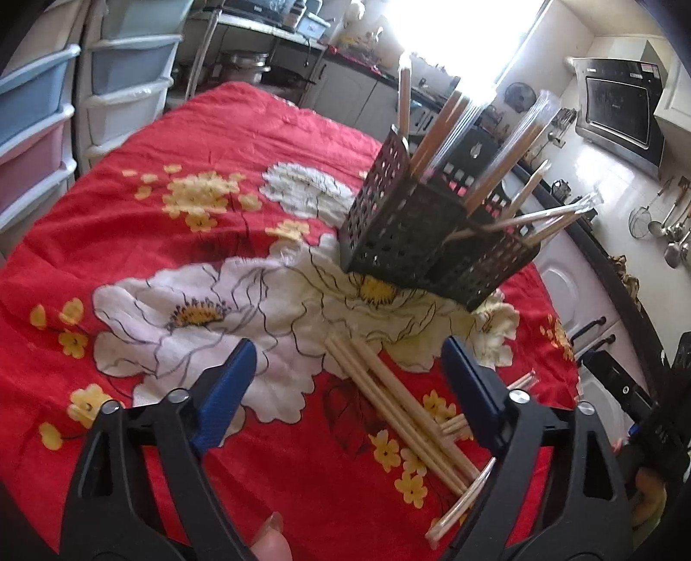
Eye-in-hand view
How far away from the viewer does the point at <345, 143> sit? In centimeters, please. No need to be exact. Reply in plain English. The distance between the lens and the point at <345, 143> is 46 cm.
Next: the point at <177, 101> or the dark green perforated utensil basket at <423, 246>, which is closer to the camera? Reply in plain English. Comparing how far the point at <177, 101> and the dark green perforated utensil basket at <423, 246> are from the camera, the nearer is the dark green perforated utensil basket at <423, 246>.
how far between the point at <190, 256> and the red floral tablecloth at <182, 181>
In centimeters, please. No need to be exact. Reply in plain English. Between the point at <190, 256> and the red floral tablecloth at <182, 181>, the distance is 9 cm.
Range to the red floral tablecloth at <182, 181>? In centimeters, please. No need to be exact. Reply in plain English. The camera sees the red floral tablecloth at <182, 181> at a depth of 21 cm.
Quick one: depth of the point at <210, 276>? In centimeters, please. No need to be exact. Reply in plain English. The camera sees the point at <210, 276> at a depth of 17 cm.
